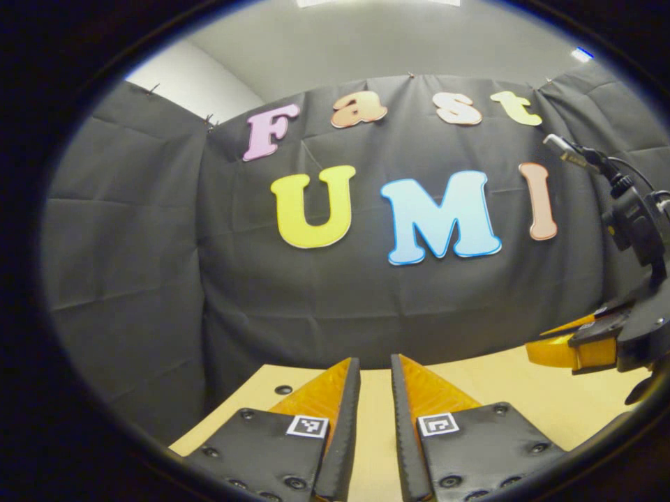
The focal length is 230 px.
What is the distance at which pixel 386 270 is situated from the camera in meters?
0.72

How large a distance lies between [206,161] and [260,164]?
1.271 feet

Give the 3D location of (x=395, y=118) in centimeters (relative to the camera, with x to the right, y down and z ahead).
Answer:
(20.4, -57.9, 69.3)

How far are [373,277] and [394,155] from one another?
0.49m

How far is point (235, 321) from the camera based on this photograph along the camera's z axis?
0.85m

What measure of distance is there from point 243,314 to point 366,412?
63.4 centimetres

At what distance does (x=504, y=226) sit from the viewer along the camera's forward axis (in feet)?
1.88

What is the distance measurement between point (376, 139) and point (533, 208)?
2.072ft

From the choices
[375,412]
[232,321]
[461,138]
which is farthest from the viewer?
[232,321]

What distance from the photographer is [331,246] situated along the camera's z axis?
77.1 centimetres

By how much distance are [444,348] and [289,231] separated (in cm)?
73.3

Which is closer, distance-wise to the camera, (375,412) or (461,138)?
(375,412)

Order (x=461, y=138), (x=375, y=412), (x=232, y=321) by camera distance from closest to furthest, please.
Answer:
(x=375, y=412)
(x=461, y=138)
(x=232, y=321)

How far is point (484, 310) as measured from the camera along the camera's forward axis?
592 mm

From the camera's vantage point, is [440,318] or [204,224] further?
[204,224]

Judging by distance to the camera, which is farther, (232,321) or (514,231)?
(232,321)

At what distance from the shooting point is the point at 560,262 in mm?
460

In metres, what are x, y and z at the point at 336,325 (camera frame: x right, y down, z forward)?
(-0.003, 0.297, 0.751)

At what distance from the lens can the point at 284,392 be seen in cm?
57.4

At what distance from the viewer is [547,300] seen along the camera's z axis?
18.80 inches

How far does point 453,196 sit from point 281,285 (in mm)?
699

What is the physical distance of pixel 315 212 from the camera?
788mm

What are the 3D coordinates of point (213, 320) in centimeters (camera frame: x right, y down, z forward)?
(-57.7, 34.8, 87.8)
